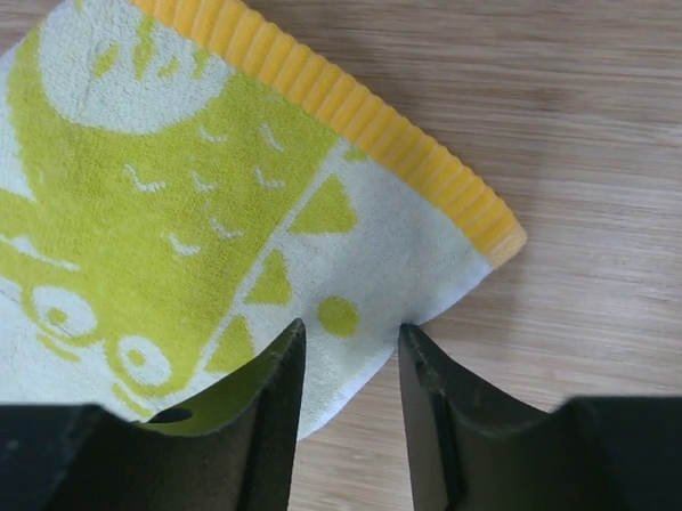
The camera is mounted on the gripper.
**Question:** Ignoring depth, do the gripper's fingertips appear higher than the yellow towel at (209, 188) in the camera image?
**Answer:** no

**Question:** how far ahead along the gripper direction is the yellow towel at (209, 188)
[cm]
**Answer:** 2.8 cm

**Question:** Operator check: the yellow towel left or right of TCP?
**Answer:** left

